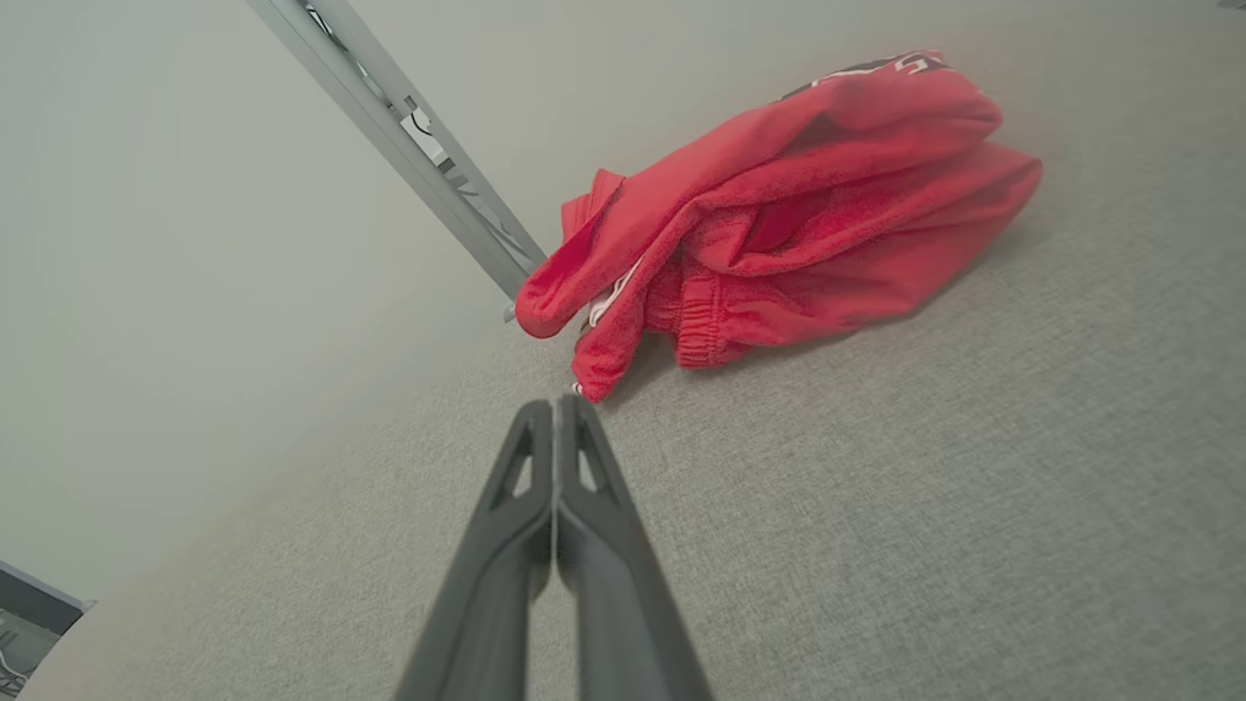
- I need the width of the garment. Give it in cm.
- The real-world width of the garment is close to 9.1 centimetres.
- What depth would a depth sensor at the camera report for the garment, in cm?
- The garment lies at roughly 23.7 centimetres from the camera.
